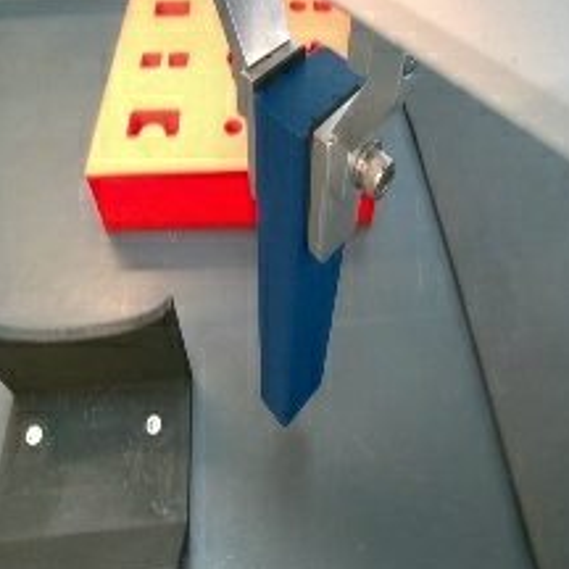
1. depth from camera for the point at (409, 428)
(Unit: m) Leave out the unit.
0.280
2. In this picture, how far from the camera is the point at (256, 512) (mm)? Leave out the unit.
254
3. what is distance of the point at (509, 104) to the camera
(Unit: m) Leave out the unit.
0.067
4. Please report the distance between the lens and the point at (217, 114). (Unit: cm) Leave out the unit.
34.1
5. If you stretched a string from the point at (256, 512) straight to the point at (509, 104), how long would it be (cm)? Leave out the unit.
23.3
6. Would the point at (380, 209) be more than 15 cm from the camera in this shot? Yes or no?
Yes.
